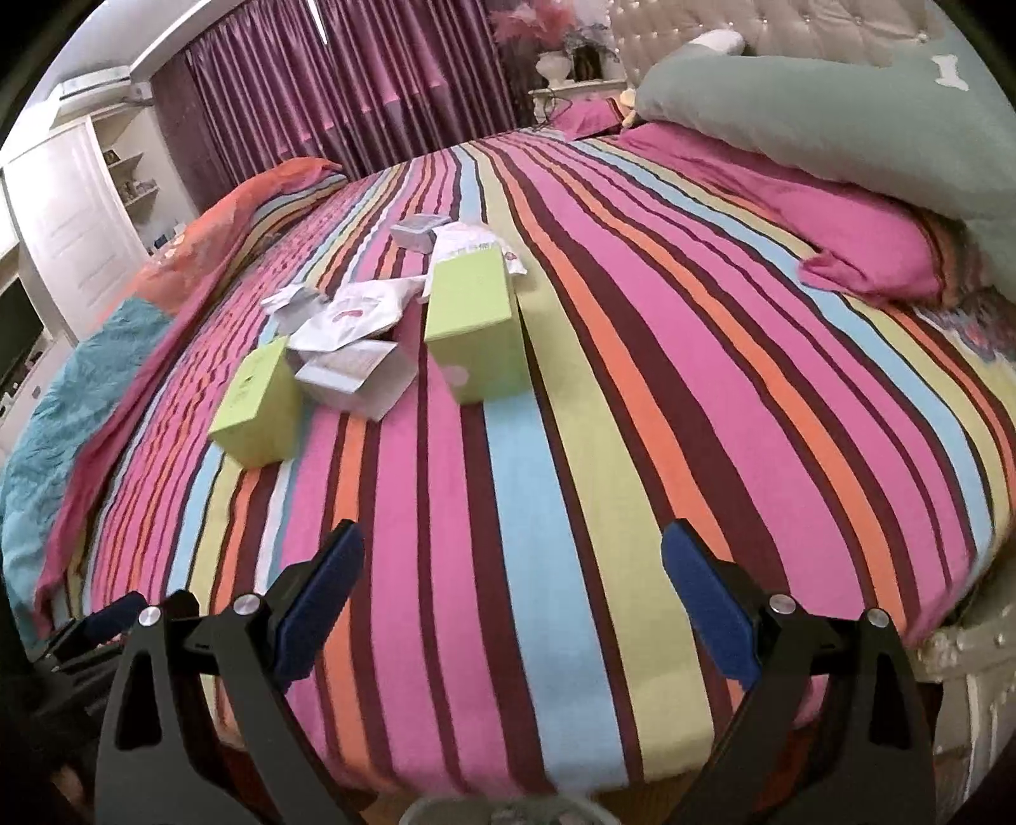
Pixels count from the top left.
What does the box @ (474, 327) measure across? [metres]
0.050 metres.
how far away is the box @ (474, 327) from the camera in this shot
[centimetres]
19.8 centimetres.
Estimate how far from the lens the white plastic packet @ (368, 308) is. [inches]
10.7 inches.
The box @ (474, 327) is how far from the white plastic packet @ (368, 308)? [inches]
4.8 inches.
